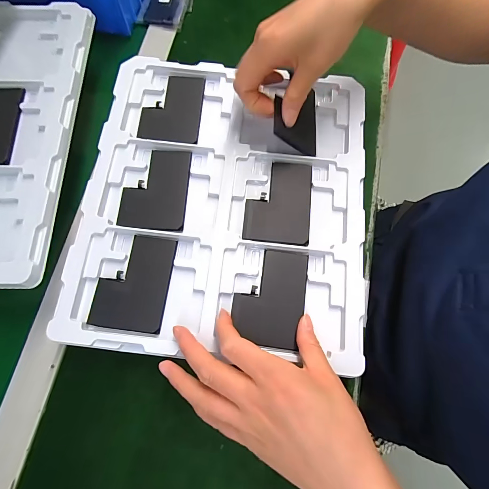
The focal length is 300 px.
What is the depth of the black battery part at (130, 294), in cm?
28.9
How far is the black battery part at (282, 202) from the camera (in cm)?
31.3
